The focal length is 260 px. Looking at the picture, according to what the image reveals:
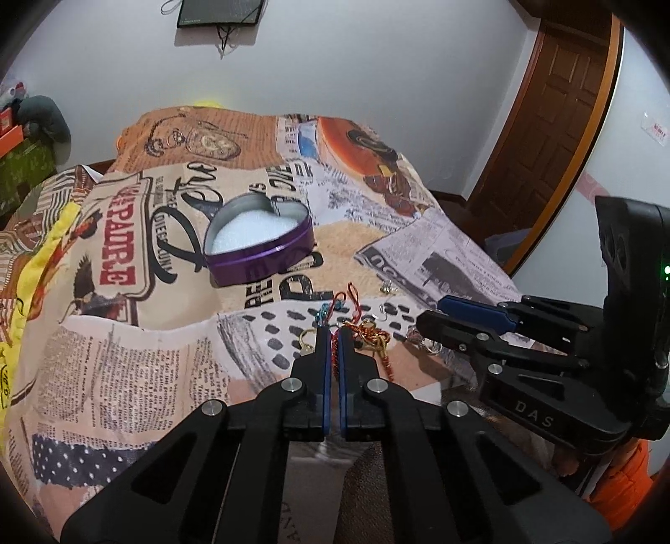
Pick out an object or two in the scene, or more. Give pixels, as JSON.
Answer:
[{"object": "red-orange braided cord bracelet", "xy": [335, 356]}, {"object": "brown wooden door", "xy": [557, 105]}]

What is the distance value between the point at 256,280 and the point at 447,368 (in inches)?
6.68

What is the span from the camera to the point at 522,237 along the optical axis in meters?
1.312

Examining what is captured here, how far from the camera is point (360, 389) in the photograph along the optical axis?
0.266 ft

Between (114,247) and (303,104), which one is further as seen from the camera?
(303,104)

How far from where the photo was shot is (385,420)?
6.7 centimetres

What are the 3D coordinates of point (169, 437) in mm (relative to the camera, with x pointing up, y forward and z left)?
(-47, 49, 46)

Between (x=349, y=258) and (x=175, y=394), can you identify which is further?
(x=349, y=258)

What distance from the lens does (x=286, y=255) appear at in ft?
0.697

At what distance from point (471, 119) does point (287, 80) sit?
4.505 ft

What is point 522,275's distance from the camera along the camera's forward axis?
1053 mm

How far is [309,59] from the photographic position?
99.4cm

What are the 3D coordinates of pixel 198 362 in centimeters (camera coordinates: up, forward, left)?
(-6.0, 14.2, 8.8)

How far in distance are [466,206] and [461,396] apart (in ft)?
7.486

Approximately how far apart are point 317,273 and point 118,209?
0.842ft

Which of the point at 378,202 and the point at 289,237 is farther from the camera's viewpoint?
the point at 378,202

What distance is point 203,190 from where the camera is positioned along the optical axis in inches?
11.10

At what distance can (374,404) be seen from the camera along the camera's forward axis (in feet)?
0.243
